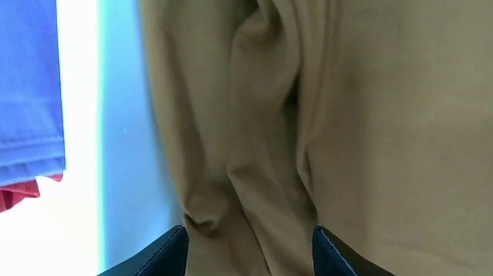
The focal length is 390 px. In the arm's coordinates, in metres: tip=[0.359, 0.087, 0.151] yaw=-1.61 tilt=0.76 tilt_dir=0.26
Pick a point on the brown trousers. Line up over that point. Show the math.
Brown trousers: at (371, 91)
Where the gripper would land: (266, 214)
Offset right in the picture ≈ 0.042 m
Offset up in the picture ≈ 0.052 m
Picture right, in the arm's axes = (cos(yaw), sin(yaw)) = (cos(-1.61), sin(-1.61)) = (-0.039, -0.999)
Picture up, in the arm's axes = (-sin(yaw), cos(yaw)) = (0.999, -0.039)
Move = offset right × picture right + offset up × picture up = 0.042 × (-0.039, -0.999) + 0.052 × (0.999, -0.039) = (0.050, -0.044) m
Goal = tip + move = (0.359, 0.087) + (0.050, -0.044) = (0.409, 0.043) m
Distance to move = √(0.050² + (-0.044)²) = 0.067 m
Lined up to begin with (within 0.02 m)? 0.067 ≥ 0.02, so no
